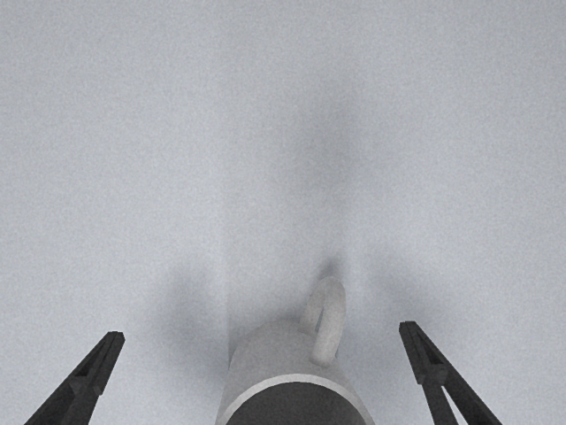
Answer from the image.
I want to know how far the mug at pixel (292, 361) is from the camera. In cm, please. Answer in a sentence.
Its depth is about 16.3 cm.

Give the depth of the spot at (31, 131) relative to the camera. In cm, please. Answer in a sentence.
That's 24.6 cm.

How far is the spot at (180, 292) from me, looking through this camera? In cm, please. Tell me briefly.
24.4 cm or so.

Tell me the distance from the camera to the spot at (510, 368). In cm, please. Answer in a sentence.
It's about 25.1 cm away.

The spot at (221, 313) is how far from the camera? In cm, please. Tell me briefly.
Depth: 24.4 cm.

